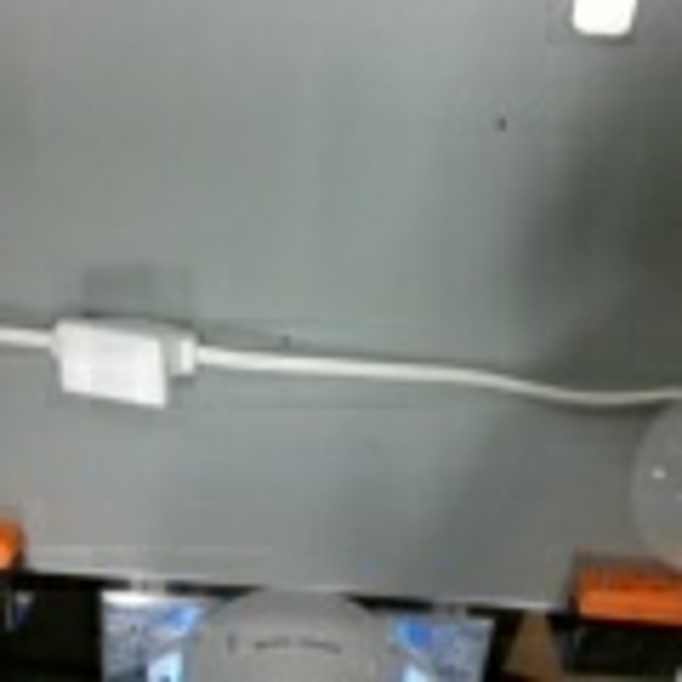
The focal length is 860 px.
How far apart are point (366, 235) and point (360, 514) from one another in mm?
132

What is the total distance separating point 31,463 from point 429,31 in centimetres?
25.1

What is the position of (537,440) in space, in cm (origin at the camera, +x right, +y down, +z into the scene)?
(7.5, 3.2, 38.6)

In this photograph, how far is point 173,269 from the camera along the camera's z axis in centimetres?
35.4

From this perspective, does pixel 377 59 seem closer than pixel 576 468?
Yes

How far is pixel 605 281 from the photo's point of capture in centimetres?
36.0

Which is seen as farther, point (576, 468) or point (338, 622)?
point (338, 622)

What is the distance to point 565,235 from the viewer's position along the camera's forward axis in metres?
0.353

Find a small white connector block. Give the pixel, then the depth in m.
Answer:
(122,360), 0.340 m

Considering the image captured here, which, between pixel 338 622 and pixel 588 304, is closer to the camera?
pixel 588 304

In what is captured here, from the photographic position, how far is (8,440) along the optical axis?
38.5 centimetres

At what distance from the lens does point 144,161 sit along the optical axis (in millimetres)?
338

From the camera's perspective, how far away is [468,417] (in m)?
0.381

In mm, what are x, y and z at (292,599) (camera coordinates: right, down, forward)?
(-48, 145, 541)

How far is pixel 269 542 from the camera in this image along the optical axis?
408 mm

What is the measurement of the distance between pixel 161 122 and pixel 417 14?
105 millimetres

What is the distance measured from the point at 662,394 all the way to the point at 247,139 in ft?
0.667

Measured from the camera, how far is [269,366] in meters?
0.361
